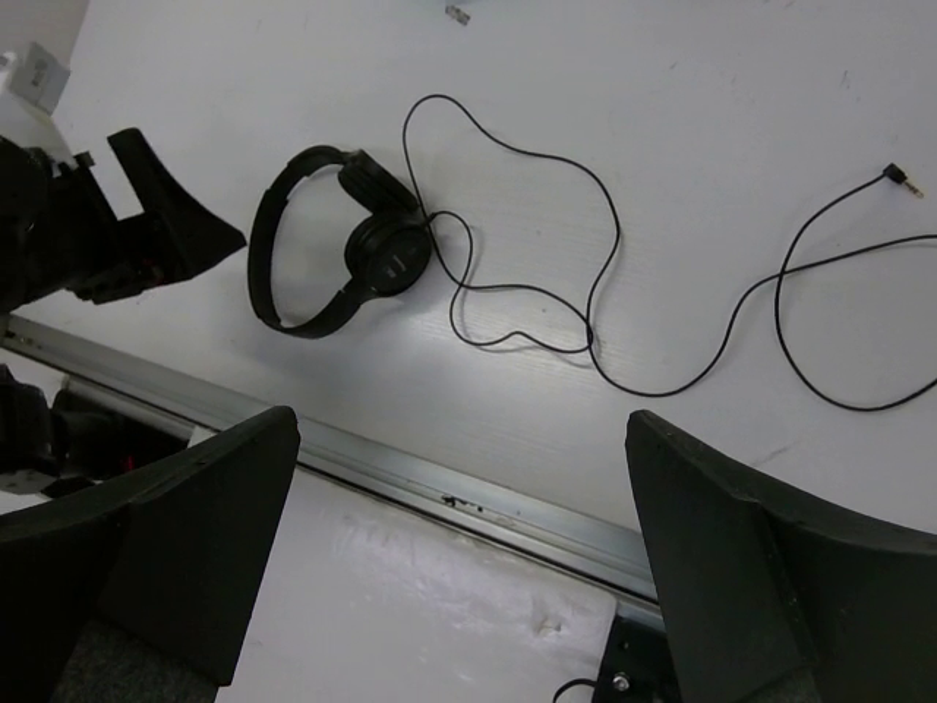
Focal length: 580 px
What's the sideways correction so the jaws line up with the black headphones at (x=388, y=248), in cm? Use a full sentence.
To line the gripper up with the black headphones at (x=388, y=248), it needs to move 6.6cm to the left.
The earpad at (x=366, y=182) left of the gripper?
yep
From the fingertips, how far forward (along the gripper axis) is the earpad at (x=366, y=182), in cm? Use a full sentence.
In the gripper's forward direction, the gap from the tips to the earpad at (x=366, y=182) measures 30.0cm.
